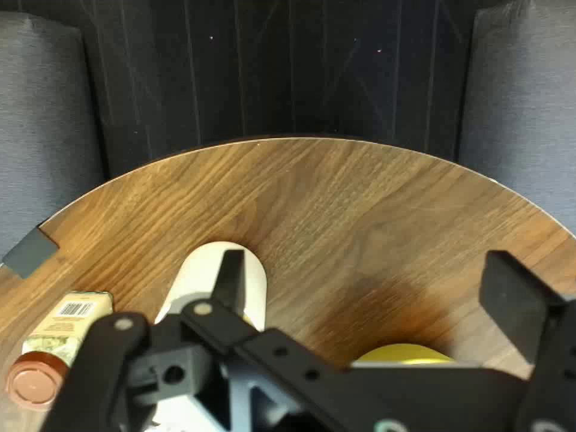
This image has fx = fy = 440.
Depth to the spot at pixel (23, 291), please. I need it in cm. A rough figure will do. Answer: 41
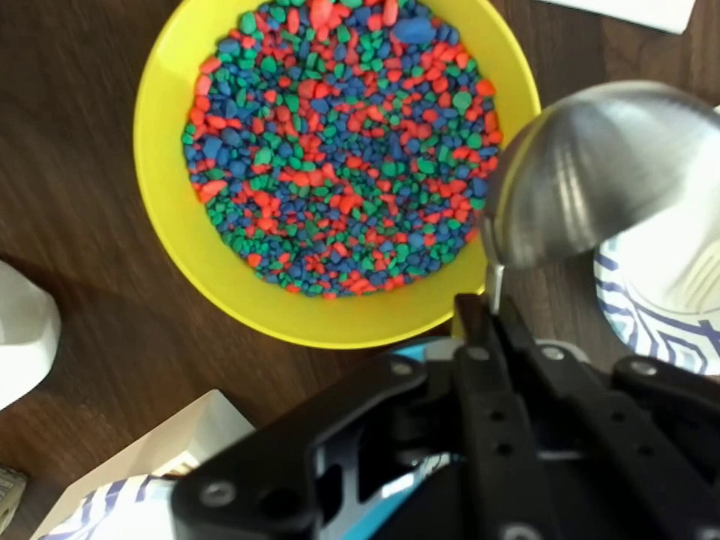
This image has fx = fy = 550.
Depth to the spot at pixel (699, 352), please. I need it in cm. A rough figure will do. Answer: 31
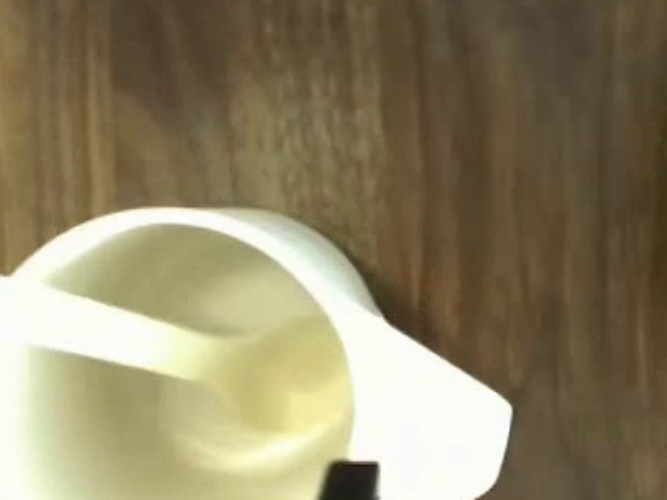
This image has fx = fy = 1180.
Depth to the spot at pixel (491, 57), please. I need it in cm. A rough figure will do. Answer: 34
